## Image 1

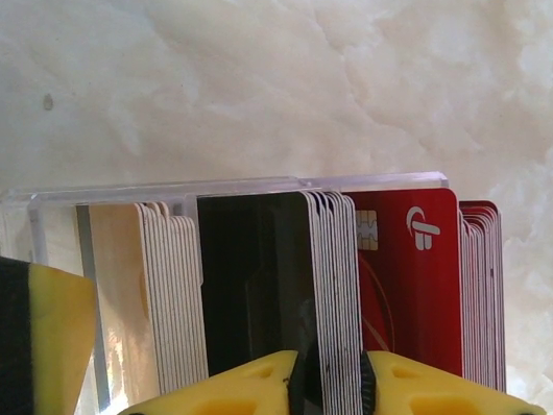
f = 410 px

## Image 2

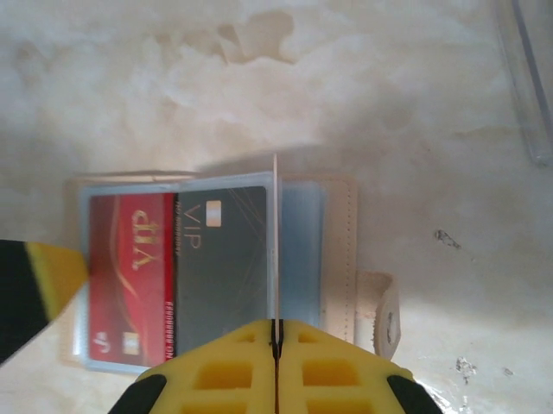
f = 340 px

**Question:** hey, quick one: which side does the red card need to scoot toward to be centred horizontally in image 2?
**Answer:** right

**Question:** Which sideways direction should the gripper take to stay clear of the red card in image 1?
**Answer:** left

